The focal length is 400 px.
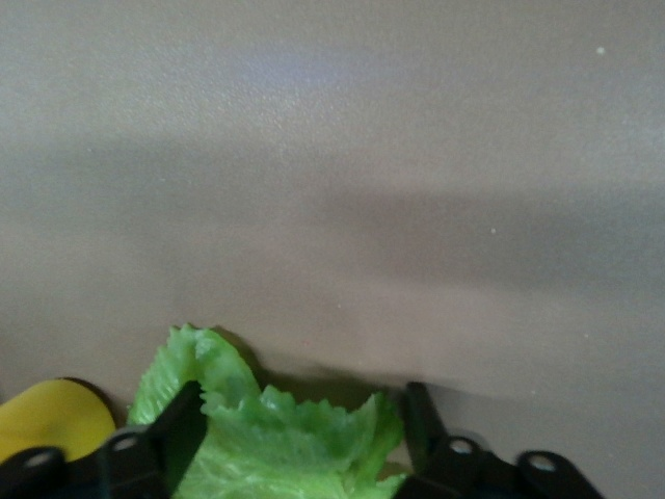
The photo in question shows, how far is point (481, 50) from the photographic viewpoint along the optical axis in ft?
0.394

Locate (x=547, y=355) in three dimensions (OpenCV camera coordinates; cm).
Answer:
(7.2, 3.5, 13.5)

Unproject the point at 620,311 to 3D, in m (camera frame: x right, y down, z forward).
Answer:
(0.092, 0.019, 0.129)

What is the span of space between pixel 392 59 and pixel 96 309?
14.7 cm

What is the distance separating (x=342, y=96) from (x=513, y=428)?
0.426 ft

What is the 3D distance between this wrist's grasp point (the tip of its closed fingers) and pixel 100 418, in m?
0.087

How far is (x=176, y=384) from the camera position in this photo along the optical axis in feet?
0.473

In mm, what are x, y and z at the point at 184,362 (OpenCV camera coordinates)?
(-55, 41, 146)

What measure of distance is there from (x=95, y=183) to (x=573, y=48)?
6.58 inches

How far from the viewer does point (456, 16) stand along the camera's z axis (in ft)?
0.391

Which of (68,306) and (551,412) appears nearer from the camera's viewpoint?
(551,412)

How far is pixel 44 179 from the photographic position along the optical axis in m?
0.154

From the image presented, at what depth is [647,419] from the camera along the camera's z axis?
0.134 meters

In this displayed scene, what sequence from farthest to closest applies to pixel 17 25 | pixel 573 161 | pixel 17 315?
pixel 17 315, pixel 17 25, pixel 573 161

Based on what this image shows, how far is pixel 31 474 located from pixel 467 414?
0.427 feet

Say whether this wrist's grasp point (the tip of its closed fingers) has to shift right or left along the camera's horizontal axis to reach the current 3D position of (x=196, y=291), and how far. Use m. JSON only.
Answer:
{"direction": "left", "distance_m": 0.042}

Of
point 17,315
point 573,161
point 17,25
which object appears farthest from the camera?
point 17,315

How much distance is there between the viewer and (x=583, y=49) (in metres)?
0.116

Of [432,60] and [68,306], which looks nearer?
[432,60]

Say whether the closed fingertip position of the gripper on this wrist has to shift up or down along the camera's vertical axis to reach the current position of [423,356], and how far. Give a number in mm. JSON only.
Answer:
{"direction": "up", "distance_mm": 22}

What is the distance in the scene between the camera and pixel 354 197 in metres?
0.135

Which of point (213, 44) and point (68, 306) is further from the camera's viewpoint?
point (68, 306)

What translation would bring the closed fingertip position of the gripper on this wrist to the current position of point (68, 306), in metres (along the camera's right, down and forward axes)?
(-0.099, -0.037, 0.001)

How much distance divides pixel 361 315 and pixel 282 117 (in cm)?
7.3

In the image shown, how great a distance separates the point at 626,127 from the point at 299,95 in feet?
0.327

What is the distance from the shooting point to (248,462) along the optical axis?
0.460 ft

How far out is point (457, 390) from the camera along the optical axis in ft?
0.470
